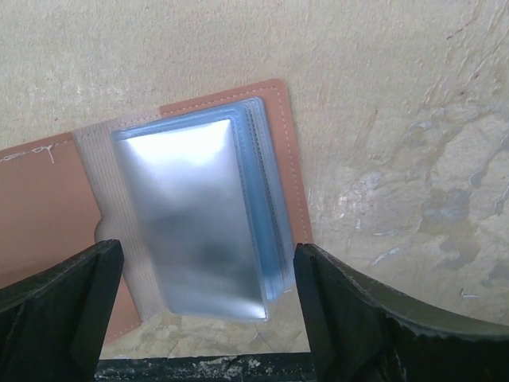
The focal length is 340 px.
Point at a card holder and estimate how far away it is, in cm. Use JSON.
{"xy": [196, 158], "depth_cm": 14.8}
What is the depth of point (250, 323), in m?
0.198
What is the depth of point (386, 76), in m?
0.158
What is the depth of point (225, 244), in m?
0.160
